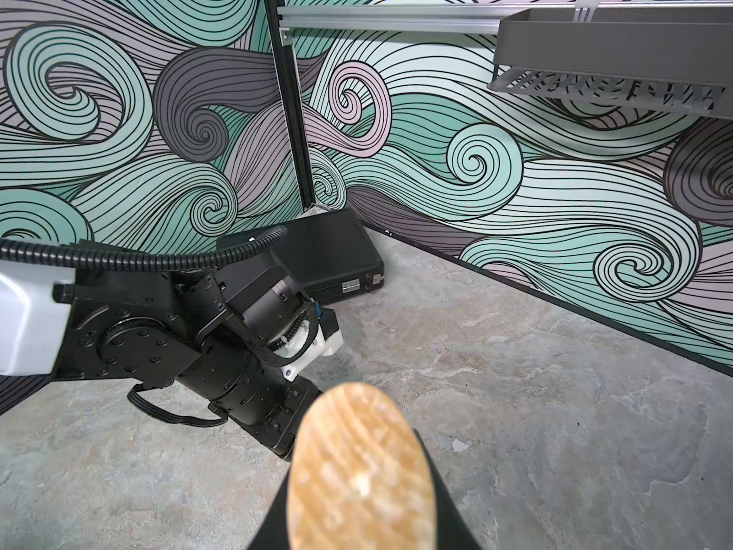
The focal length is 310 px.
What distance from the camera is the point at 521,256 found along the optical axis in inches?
23.94

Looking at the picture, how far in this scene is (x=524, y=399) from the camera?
0.45 metres

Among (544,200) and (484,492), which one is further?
(544,200)

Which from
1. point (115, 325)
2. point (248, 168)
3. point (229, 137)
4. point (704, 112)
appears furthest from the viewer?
point (248, 168)

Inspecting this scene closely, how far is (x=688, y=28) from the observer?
0.26 metres

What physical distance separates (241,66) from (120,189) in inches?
12.58

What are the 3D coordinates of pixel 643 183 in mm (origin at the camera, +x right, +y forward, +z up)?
(391, 448, 121)

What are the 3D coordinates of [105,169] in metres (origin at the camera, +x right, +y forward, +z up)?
(-0.428, 0.489, 0.160)

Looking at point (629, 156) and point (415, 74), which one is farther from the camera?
point (415, 74)

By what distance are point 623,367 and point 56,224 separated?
0.90 meters

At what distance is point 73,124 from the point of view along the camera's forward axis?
439 mm

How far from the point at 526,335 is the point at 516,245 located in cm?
16.5

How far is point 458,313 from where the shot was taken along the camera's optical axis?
56.8cm

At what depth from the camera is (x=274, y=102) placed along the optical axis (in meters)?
0.69

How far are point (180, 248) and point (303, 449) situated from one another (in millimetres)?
682

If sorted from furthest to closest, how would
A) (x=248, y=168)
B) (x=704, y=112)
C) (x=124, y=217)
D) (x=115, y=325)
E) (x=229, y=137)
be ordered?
1. (x=248, y=168)
2. (x=229, y=137)
3. (x=124, y=217)
4. (x=704, y=112)
5. (x=115, y=325)

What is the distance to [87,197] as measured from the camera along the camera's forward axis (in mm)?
481

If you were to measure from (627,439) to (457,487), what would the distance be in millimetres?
238

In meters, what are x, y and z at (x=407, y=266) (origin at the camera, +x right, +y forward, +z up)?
(0.089, 0.666, 0.017)

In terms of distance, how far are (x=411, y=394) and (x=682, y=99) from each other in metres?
0.42

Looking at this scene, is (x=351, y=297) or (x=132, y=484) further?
(x=351, y=297)

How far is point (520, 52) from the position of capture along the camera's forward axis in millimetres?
336

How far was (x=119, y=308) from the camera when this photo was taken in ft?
0.59
